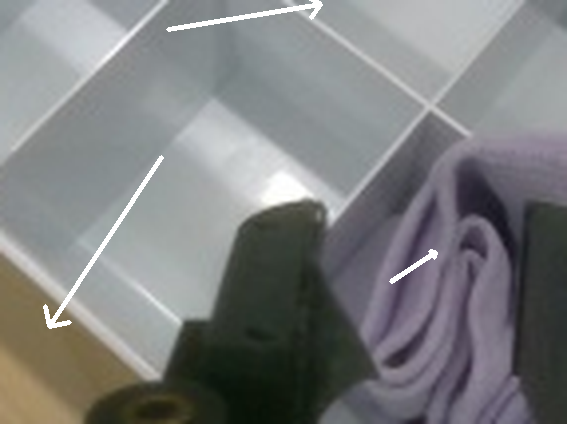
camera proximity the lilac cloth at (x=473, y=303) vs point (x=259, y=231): Point (x=259, y=231)
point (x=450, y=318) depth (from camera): 16 cm
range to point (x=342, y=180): 23 cm
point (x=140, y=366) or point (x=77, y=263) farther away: Point (x=77, y=263)
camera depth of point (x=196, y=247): 23 cm
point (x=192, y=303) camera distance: 23 cm
